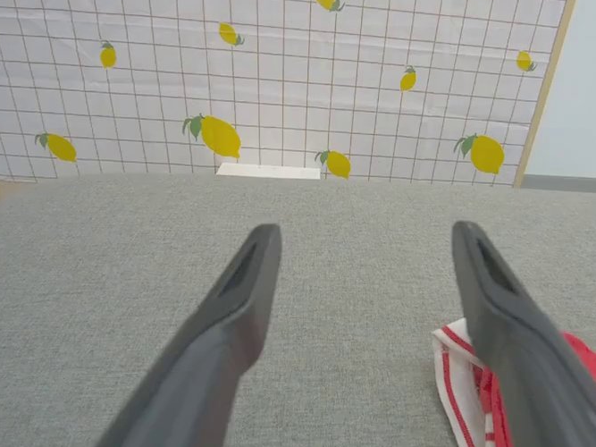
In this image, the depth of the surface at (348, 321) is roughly 27.1 centimetres.
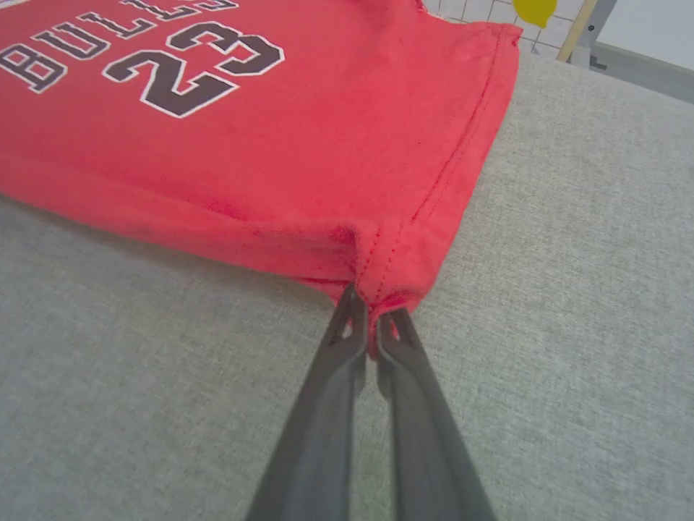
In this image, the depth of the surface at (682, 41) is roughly 68.3 centimetres.
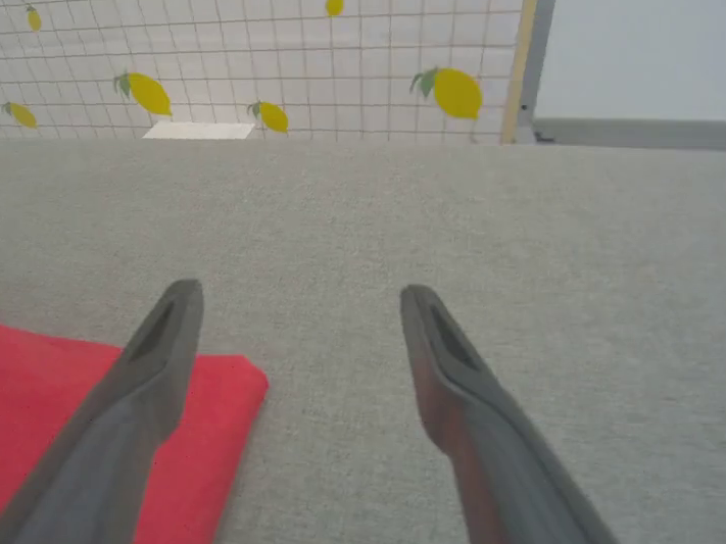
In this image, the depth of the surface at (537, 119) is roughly 109.1 centimetres.
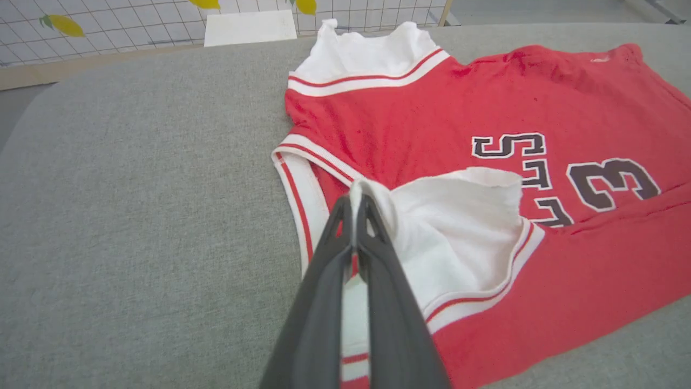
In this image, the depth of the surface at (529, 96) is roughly 25.0 centimetres.
